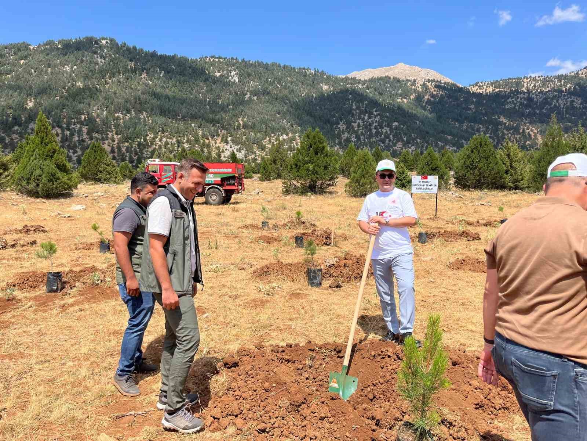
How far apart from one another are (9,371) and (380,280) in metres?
4.02

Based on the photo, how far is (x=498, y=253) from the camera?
162cm

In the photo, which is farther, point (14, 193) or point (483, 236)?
point (14, 193)

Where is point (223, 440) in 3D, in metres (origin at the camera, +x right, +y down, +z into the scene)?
(-0.53, 1.65, 2.66)

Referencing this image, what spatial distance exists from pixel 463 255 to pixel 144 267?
302 inches

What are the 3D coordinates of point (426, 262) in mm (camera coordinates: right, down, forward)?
(2990, 942, 7938)

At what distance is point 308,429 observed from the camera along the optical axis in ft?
8.66

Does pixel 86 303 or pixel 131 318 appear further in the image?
pixel 86 303

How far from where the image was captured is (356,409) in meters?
2.83

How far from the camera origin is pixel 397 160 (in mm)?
61656

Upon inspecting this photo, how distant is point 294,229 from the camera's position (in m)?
11.9

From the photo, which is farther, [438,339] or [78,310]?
[78,310]

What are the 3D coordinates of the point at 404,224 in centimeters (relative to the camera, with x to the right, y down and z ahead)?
(115, 4, 366)

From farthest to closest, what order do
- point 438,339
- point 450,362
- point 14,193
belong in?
point 14,193, point 450,362, point 438,339

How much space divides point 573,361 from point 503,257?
1.53ft

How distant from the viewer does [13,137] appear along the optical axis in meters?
78.4

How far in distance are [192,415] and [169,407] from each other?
0.69 feet

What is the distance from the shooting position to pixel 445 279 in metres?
6.79

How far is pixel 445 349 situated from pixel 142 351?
324 cm

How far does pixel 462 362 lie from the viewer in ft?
11.6

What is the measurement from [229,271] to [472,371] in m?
5.03

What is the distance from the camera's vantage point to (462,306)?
5480mm

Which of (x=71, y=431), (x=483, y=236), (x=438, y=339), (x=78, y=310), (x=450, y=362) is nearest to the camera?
(x=438, y=339)
